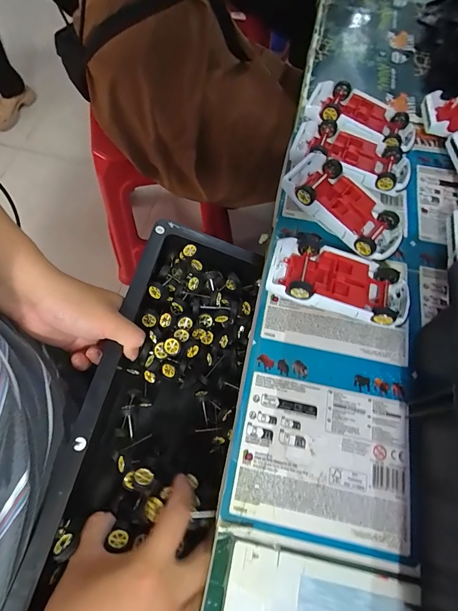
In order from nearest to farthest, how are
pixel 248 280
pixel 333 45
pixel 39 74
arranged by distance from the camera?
1. pixel 248 280
2. pixel 333 45
3. pixel 39 74

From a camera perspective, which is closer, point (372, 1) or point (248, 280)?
point (248, 280)

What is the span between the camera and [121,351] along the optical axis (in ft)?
1.072

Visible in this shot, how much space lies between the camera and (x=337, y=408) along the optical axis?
0.929 ft

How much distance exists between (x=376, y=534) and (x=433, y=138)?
0.432 metres

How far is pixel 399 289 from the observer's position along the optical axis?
1.031 feet

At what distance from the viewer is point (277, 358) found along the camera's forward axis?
0.984ft

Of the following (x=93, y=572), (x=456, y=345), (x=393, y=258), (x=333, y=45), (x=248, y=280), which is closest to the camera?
(x=93, y=572)

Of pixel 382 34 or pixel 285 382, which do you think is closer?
pixel 285 382

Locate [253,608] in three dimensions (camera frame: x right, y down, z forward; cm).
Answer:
(1.7, 20.7, 22.9)

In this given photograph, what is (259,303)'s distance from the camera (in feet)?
1.068

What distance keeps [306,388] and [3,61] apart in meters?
1.588

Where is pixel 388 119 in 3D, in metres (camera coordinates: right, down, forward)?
(0.192, -0.223, 0.402)

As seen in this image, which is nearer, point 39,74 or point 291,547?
point 291,547

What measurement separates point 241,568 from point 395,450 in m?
0.148

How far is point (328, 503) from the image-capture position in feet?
0.835

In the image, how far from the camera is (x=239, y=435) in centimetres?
27.5

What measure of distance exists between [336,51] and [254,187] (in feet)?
0.876

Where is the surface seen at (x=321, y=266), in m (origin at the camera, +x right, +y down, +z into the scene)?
(0.086, -0.036, 0.308)

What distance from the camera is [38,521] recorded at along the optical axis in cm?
25.9

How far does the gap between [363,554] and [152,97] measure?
0.726 metres

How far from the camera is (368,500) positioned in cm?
25.5

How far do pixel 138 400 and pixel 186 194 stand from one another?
50.8cm
